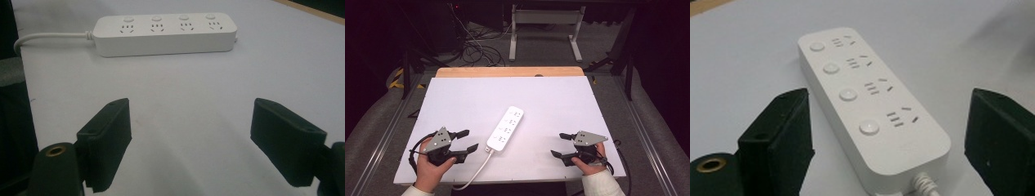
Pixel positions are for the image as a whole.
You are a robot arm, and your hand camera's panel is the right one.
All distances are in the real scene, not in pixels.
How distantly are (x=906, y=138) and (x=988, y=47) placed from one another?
0.726ft

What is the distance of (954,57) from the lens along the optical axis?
13.78 inches

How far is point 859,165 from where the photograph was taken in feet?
0.689

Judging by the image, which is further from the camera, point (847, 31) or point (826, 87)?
point (847, 31)

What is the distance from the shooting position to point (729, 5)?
0.459 meters

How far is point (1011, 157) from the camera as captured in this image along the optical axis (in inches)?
3.22

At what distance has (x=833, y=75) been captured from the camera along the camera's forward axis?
10.65 inches

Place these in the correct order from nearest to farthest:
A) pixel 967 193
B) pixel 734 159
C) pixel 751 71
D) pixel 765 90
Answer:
pixel 734 159 → pixel 967 193 → pixel 765 90 → pixel 751 71

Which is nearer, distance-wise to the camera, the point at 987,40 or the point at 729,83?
the point at 729,83

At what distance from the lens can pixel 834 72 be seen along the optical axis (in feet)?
0.896

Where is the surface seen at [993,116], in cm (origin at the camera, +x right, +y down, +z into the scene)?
(4.2, 0.6, 9.2)

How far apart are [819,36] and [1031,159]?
0.916 ft

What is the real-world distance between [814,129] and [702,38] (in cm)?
23.1

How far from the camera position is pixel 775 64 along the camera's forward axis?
1.115 ft

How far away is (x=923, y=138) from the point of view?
212 mm

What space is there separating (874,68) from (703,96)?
0.176m

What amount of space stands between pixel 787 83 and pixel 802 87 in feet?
0.059

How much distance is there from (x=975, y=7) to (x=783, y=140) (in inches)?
17.72

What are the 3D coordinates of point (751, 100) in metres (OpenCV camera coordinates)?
(-0.111, 0.003, 0.293)

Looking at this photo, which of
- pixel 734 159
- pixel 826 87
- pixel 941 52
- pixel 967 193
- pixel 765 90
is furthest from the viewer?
pixel 941 52

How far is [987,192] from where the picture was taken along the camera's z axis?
0.210m

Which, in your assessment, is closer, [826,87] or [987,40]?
[826,87]

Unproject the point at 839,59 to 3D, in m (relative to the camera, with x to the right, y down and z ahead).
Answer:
(-0.022, -0.038, 0.291)
